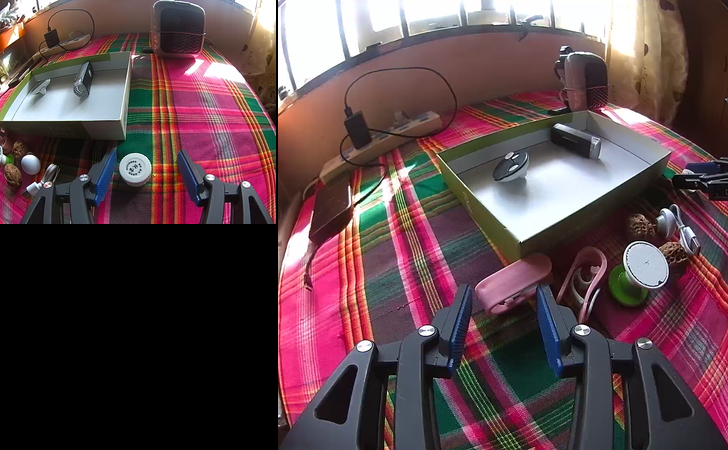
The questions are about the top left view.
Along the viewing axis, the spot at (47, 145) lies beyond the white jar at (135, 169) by 0.04 metres.
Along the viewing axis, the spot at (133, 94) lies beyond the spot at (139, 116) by 0.03 metres.
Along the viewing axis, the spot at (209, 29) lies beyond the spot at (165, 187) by 0.28 metres.
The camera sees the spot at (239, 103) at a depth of 0.17 metres.
